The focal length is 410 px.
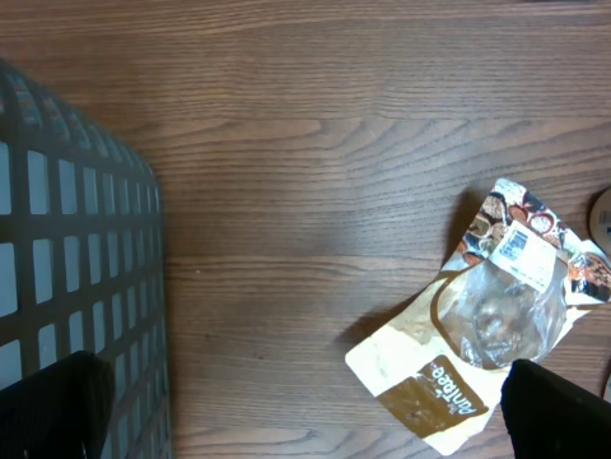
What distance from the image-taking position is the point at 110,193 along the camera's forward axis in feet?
0.79

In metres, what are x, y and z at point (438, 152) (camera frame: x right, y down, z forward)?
(0.118, -0.069, 0.369)

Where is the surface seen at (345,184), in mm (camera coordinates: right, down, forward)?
(36, -41, 373)

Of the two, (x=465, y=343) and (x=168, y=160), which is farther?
(x=168, y=160)

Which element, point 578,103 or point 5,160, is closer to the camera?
point 5,160

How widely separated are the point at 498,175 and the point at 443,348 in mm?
161

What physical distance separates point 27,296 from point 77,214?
0.05 m

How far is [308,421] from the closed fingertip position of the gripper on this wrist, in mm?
323

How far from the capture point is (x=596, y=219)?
353 millimetres

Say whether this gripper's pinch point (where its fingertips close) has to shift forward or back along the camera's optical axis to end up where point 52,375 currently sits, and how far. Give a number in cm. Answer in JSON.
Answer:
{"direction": "back", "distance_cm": 1.7}

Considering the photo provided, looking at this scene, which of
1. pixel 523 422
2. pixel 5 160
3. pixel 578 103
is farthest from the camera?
pixel 578 103

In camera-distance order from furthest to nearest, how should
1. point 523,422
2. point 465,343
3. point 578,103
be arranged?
point 578,103, point 465,343, point 523,422

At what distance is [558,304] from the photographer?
33.1cm

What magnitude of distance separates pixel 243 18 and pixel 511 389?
1.223ft

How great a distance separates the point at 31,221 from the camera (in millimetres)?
154

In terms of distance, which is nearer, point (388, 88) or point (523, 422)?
point (523, 422)

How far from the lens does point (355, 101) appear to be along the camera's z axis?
370 mm

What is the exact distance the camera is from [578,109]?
1.191ft

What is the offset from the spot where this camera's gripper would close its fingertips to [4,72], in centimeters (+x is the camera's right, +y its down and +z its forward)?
(-11.2, -9.3, 5.9)

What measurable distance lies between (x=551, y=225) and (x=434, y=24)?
19.9 centimetres

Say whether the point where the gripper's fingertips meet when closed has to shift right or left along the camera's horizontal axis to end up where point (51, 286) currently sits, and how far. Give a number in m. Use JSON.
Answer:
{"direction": "left", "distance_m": 0.104}

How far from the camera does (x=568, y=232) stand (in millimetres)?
332

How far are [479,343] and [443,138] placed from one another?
0.18 metres

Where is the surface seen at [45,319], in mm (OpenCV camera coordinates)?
(-104, 36, 163)

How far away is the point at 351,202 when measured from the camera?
1.226 feet

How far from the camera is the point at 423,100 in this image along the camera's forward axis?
0.37 m

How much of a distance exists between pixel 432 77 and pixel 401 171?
87mm
